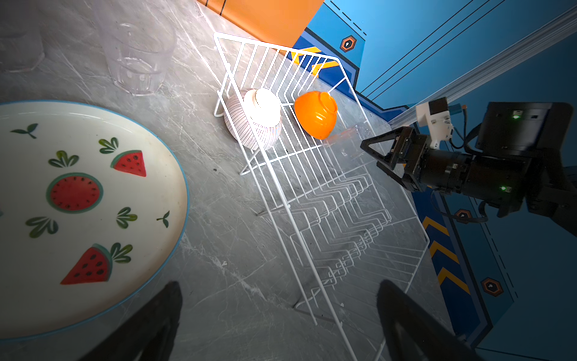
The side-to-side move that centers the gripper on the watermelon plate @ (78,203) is 202 mm to the left.
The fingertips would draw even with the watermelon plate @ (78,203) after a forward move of 111 mm.
